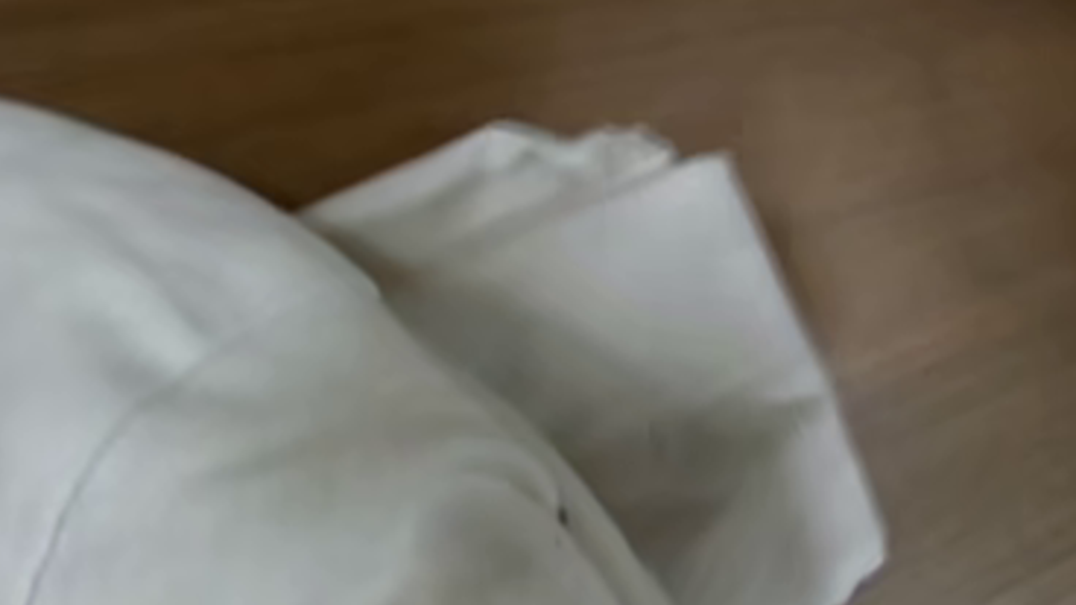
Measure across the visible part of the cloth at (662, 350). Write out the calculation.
Real span ≈ 15.6 cm
Endpoints: (468, 138), (866, 574)
Span in pixels = √((866 − 468)² + (574 − 138)²) = 590 px
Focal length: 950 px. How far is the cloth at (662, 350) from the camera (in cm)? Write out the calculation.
Depth = focal length × real span ÷ span in pixels = 950 × 15.6 ÷ 590 = 25.1 cm
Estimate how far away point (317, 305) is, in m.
0.187
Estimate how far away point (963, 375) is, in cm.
31.2
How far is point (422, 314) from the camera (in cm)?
23.5
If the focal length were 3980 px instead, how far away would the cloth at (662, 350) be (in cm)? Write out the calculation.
Depth = focal length × real span ÷ span in pixels = 3980 × 15.6 ÷ 590 = 105.2 cm
